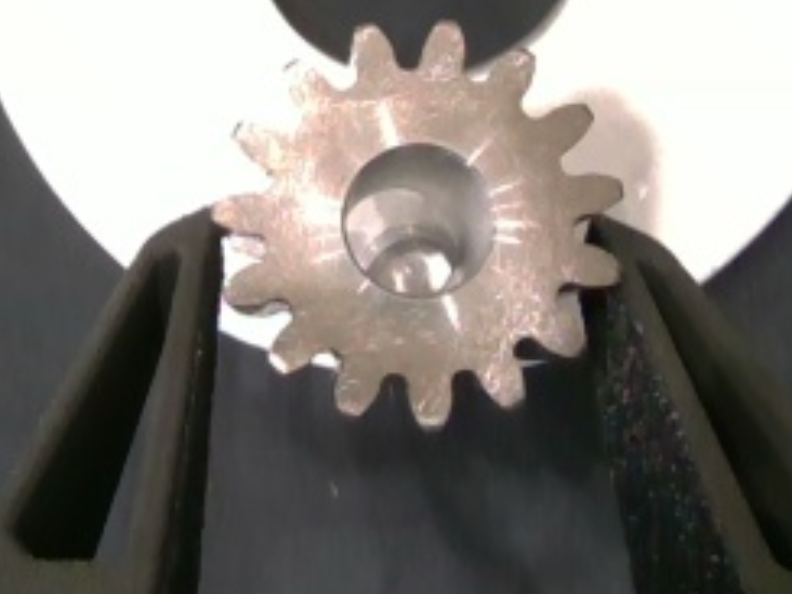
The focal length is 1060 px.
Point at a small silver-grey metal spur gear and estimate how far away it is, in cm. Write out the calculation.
Position in the image: (417, 219)
Edge pixels: (300, 113), (555, 353)
Span in pixels = sqrt((555 - 300)**2 + (353 - 113)**2) = 350 px
Real span ~ 3.6 cm
Depth = focal length * real span / span in pixels = 1060 * 3.6 / 350 = 10.9 cm
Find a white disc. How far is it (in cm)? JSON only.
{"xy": [705, 37], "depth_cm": 15.3}
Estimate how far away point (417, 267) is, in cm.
11.8
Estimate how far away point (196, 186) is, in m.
0.157
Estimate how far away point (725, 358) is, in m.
0.095
